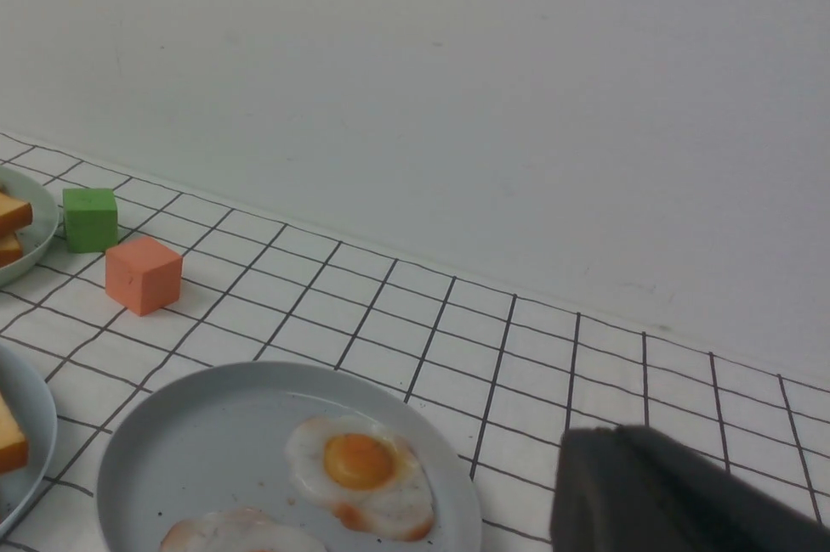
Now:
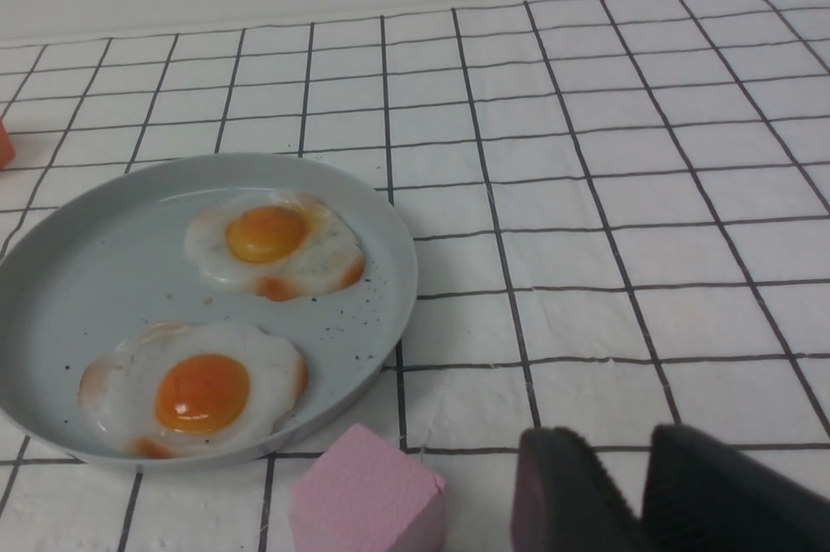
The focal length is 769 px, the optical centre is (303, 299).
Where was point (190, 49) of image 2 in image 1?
[346, 260]
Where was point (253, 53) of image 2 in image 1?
[397, 284]
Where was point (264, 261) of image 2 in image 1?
[348, 486]
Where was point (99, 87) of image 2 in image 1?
[263, 264]
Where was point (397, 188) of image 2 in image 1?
[481, 464]
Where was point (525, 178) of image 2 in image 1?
hidden
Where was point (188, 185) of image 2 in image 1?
[308, 388]
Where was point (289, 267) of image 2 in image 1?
[368, 501]
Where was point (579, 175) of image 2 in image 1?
hidden
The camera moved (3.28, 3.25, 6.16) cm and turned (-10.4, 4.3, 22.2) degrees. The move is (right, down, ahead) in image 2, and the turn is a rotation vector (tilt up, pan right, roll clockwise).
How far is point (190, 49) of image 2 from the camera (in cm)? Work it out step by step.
Match in image 1: (346, 260)
Lens distortion: small
Without the rotation = (346, 260) rotated by (10.4, -4.3, -22.2) degrees = (244, 118)
Parallax in y = 118 - 49 = 69 px
Pixels from centre = 118 - 299 = -181 px
Depth = (focal length × move down - pixels from centre × move ahead) / parallax = (769 × 3.25 - (-181) × 6.16) / 69 = (2499.25 - (-1114.96)) / 69 = 3614.21 / 69 = 52.4 cm
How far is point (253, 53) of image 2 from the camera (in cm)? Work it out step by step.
Match in image 1: (397, 284)
Lens distortion: small
Without the rotation = (397, 284) rotated by (10.4, -4.3, -22.2) degrees = (302, 122)
Parallax in y = 122 - 53 = 69 px
Pixels from centre = 122 - 299 = -177 px
Depth = (focal length × move down - pixels from centre × move ahead) / parallax = (769 × 3.25 - (-177) × 6.16) / 69 = (2499.25 - (-1090.32)) / 69 = 3589.57 / 69 = 52.0 cm
